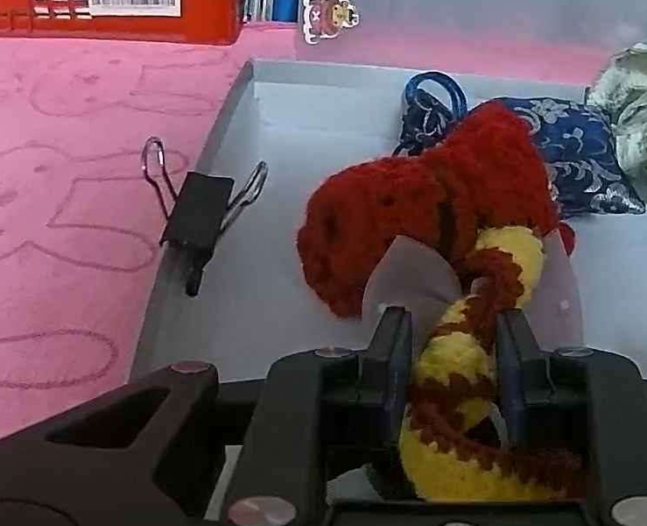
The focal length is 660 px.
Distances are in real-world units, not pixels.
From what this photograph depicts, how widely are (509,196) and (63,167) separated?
0.183 metres

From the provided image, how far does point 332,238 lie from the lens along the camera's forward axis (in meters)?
0.191

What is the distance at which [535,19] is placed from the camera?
1.158ft

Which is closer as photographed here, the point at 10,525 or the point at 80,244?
the point at 10,525

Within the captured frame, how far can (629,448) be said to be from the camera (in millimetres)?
70

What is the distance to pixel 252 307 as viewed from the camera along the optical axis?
0.199 metres

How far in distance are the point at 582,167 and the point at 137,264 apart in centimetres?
16.1

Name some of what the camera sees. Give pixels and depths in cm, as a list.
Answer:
- tray (645, 306): 20.8 cm
- crochet doll (461, 367): 13.0 cm

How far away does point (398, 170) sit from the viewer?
192 millimetres

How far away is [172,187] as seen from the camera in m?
0.256

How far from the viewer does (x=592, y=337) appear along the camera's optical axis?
199 mm

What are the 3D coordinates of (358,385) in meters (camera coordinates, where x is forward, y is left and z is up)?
(0.104, -0.005, -0.020)

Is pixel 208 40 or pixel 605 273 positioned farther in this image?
pixel 208 40

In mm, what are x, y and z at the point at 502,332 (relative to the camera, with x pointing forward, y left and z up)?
(123, -34, -14)

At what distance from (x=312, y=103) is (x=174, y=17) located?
5.53 inches

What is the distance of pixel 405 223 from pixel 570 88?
14.2cm

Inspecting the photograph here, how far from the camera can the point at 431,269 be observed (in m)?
0.174

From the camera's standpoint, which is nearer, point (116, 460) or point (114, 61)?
point (116, 460)
